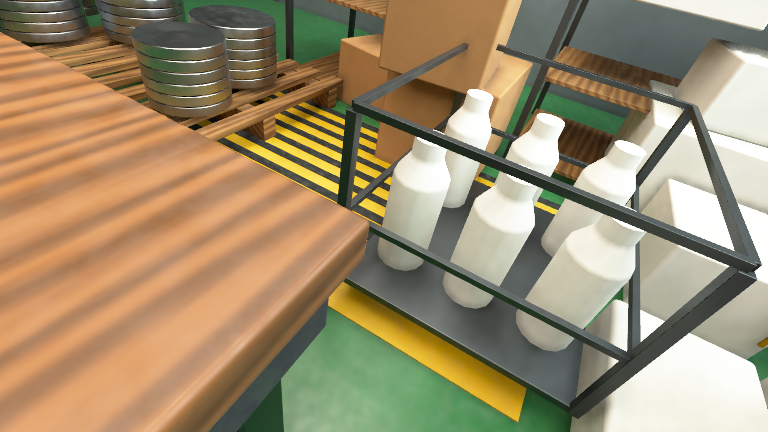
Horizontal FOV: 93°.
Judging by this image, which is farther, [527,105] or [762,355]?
[527,105]

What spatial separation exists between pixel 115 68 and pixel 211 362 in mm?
2493

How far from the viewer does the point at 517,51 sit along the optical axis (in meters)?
1.419

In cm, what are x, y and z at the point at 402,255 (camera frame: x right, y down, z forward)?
(6.3, 13.4, 123.7)

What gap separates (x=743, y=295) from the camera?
1.267 m

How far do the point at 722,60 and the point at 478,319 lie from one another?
5.328 ft

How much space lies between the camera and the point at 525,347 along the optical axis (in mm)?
1127

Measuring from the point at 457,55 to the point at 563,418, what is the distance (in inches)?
51.45

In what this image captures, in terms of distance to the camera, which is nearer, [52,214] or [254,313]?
[254,313]

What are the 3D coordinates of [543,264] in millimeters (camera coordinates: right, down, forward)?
(624, 190, 1424)

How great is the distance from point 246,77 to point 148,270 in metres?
1.988

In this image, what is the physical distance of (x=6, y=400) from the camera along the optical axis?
7.71 inches

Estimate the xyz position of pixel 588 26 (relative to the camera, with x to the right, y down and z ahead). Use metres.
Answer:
(1.685, -1.562, 3.002)

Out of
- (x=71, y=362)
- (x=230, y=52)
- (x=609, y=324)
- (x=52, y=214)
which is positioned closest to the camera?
(x=71, y=362)

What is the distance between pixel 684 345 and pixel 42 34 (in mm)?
3304

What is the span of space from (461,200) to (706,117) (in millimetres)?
1140

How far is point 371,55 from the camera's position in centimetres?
220.3

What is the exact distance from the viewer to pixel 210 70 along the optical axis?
1.651m

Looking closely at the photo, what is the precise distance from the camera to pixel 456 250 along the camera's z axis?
1160 millimetres

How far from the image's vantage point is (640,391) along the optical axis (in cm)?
97.5

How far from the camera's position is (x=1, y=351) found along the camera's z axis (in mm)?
214

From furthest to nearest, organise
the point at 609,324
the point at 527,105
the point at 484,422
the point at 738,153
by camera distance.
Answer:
1. the point at 527,105
2. the point at 738,153
3. the point at 609,324
4. the point at 484,422

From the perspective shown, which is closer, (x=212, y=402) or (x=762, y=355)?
(x=212, y=402)
